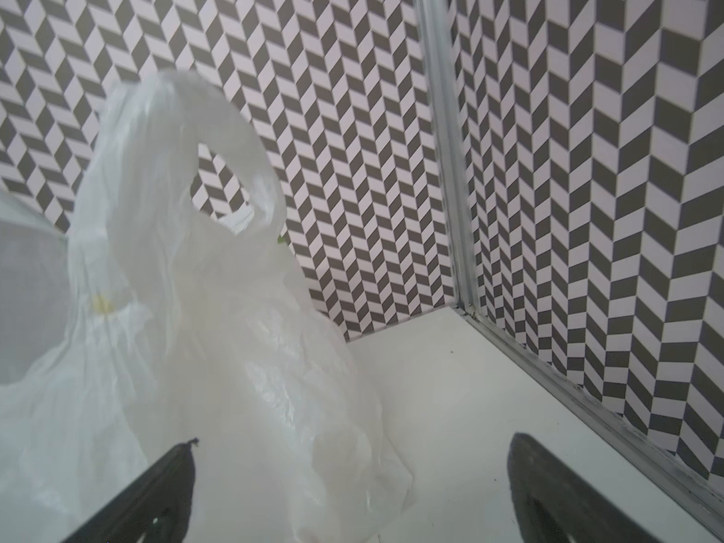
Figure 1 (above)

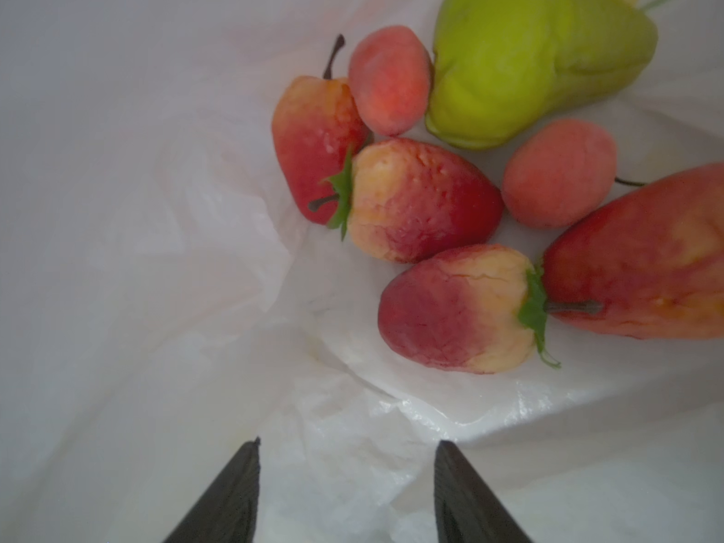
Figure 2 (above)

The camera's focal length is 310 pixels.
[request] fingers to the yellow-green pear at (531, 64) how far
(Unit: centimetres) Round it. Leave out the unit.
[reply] 14
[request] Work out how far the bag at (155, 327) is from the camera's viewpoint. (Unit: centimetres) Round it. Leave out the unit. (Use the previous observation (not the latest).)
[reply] 14
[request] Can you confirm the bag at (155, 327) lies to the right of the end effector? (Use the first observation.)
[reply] Nope
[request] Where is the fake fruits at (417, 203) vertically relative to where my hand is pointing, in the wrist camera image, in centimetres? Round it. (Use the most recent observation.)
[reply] up by 6
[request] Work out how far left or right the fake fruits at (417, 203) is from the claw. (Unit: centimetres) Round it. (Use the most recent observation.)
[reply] right by 4
